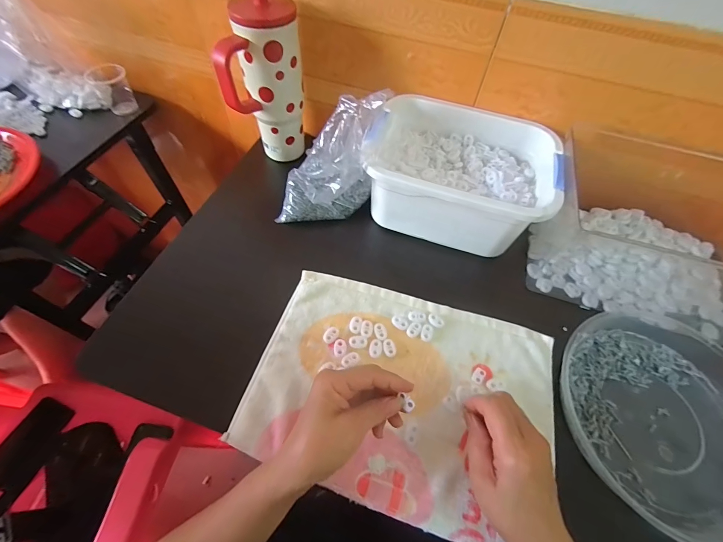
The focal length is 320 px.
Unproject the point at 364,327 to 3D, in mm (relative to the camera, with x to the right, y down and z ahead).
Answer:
(4, 71, 404)

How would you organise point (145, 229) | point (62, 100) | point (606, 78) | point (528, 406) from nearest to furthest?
point (528, 406) < point (606, 78) < point (62, 100) < point (145, 229)

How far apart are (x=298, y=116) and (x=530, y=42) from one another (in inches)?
13.13

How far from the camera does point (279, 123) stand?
0.509m

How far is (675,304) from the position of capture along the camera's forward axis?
0.444m

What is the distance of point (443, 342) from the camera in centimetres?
40.4

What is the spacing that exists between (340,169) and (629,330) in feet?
1.449

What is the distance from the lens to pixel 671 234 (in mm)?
480

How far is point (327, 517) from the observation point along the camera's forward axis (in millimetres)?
440

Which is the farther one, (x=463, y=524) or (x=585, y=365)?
(x=585, y=365)

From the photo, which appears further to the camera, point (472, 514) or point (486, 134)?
point (486, 134)

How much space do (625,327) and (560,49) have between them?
36.1 centimetres

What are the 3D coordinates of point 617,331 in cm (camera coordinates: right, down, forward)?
(33.3, 7.9, 42.1)

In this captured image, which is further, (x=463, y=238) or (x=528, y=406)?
(x=463, y=238)

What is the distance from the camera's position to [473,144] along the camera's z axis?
499mm

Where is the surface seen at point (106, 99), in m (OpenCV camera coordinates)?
(-0.509, -0.343, 0.647)

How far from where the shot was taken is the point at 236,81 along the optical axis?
469 millimetres

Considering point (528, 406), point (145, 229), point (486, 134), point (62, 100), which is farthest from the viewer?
point (145, 229)

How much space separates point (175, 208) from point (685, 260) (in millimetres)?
1031

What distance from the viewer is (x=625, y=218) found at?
0.496 meters

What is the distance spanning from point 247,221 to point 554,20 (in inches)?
19.13

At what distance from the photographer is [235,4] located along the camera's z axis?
41.5 cm

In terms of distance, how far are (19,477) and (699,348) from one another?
123.9 centimetres
